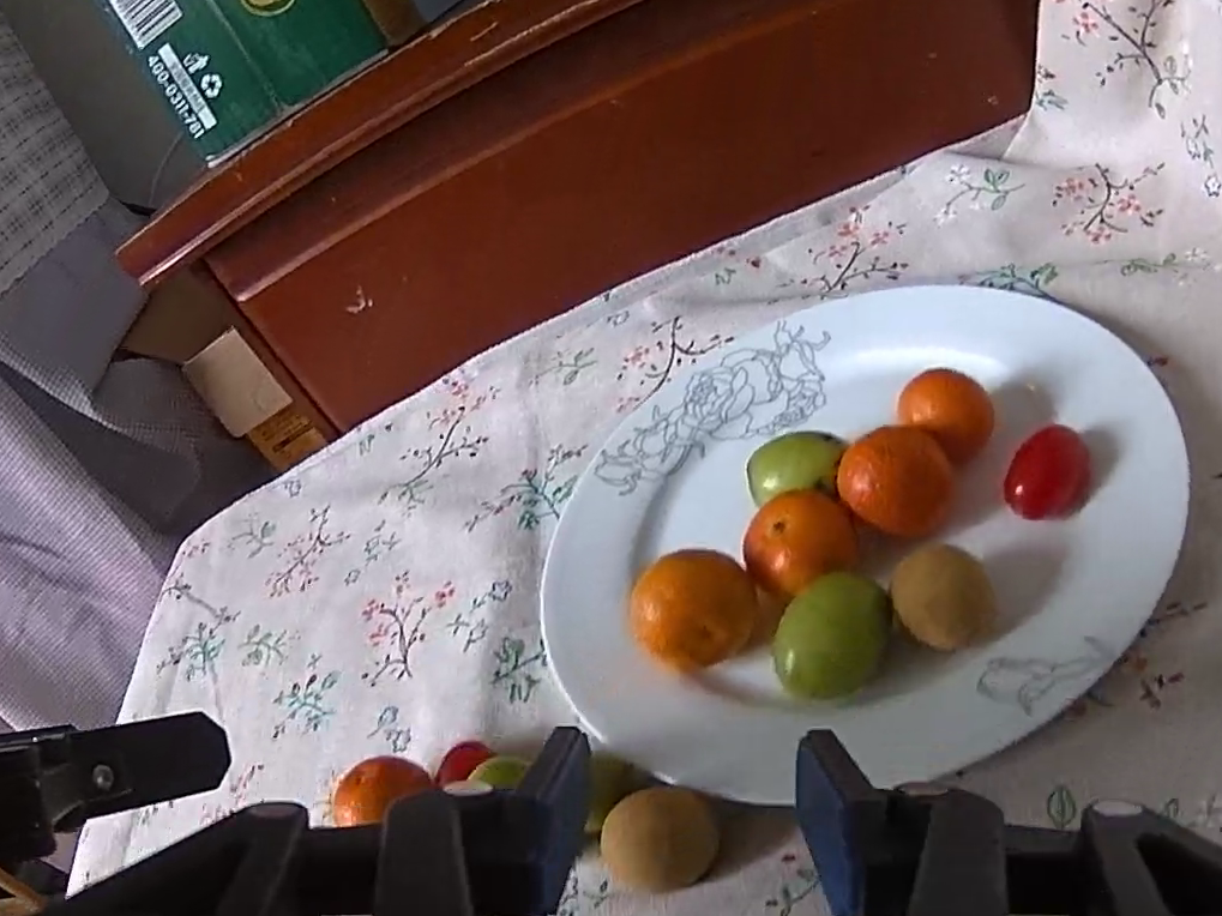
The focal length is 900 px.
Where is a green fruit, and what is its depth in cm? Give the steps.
Location: (832, 634)
Edge pixels: (816, 698), (847, 572)
Size in the image = √((847 - 816)² + (698 - 572)²) = 130 px
Physical size ≈ 3.3 cm
Depth = focal length · physical size / size in the image = 900 · 3.3 / 130 = 22.8 cm
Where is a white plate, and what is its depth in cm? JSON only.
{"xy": [1079, 585], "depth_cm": 21.4}
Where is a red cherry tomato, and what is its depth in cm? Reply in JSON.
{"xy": [1046, 477], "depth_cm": 23.0}
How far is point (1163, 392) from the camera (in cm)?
23.5
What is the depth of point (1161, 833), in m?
0.077
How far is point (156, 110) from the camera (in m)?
0.673
